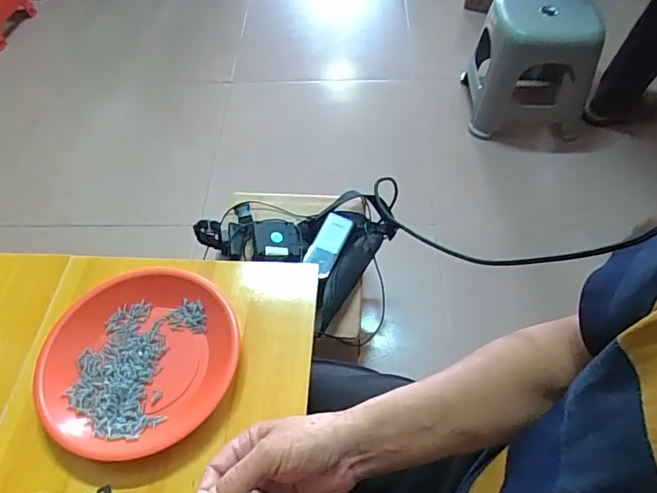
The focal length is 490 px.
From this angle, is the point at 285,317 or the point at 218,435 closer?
the point at 218,435

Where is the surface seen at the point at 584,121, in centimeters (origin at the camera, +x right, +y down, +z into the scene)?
(77.6, -37.8, 146.9)

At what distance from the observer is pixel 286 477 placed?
35.9 centimetres

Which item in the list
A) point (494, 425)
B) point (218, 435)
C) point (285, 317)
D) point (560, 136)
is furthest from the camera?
point (560, 136)

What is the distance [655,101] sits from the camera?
4.747 feet

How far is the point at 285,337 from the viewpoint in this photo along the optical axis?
0.538m

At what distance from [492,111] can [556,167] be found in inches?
11.56

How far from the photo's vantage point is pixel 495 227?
4.961 ft

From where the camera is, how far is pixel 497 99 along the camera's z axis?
1.404m

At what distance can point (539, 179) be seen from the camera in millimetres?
1508

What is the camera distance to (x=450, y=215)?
1.505 m

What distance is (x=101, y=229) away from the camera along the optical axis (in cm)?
137.5

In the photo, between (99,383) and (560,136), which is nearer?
(99,383)

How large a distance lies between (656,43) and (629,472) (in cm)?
150.2

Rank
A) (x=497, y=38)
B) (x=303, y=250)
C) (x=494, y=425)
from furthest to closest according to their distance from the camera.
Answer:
(x=497, y=38) → (x=303, y=250) → (x=494, y=425)

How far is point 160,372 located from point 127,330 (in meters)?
0.066

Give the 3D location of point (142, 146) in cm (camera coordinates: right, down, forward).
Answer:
(-59.9, -32.3, 156.1)

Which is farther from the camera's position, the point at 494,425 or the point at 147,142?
the point at 147,142

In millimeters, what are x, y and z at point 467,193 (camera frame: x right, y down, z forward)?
(433, -166, 1507)

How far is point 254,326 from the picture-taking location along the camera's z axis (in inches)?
20.96

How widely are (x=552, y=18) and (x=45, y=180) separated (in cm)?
154.2

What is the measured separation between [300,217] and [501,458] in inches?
26.01

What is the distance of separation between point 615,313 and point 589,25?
1324 millimetres
